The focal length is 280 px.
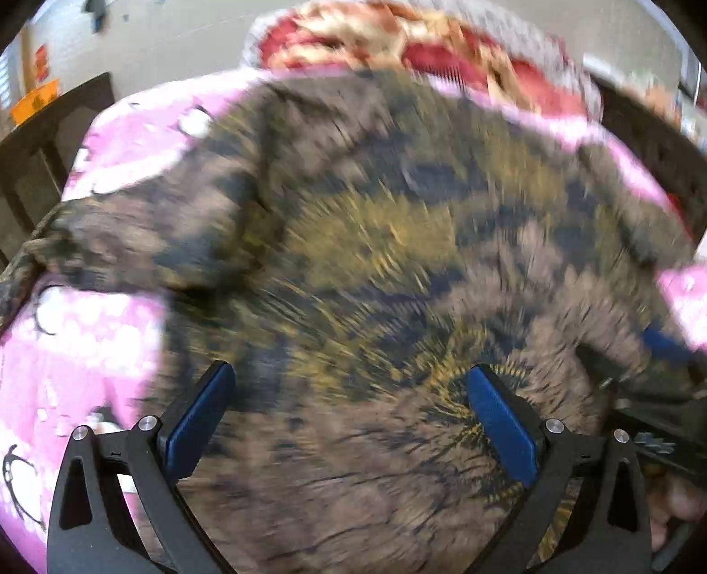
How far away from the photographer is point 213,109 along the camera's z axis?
20.0 centimetres

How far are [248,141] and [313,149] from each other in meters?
0.05

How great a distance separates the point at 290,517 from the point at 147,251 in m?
0.14

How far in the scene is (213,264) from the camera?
118mm

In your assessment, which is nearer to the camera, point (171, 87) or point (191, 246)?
point (191, 246)

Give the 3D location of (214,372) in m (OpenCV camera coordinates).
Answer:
(-0.053, 0.033, 0.094)

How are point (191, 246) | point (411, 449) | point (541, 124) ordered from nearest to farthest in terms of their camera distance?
point (411, 449) → point (191, 246) → point (541, 124)

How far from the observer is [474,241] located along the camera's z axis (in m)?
0.15

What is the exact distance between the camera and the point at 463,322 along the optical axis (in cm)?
12.9

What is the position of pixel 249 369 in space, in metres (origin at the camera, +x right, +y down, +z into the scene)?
(-0.046, 0.036, 0.113)

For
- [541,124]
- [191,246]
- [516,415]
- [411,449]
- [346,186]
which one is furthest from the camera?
[541,124]

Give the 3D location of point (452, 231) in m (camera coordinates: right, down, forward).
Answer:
(0.060, -0.034, 0.160)

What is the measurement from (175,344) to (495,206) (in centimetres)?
21.4

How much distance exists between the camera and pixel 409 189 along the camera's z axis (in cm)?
18.1

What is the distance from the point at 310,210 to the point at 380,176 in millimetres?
57

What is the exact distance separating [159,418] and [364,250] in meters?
0.13

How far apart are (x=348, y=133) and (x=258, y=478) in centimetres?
23.4

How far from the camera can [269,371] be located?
0.11m

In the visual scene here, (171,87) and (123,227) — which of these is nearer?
(123,227)

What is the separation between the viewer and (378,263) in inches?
5.95

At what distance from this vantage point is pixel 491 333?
0.12 meters

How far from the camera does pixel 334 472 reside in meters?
0.09

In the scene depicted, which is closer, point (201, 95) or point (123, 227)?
point (123, 227)
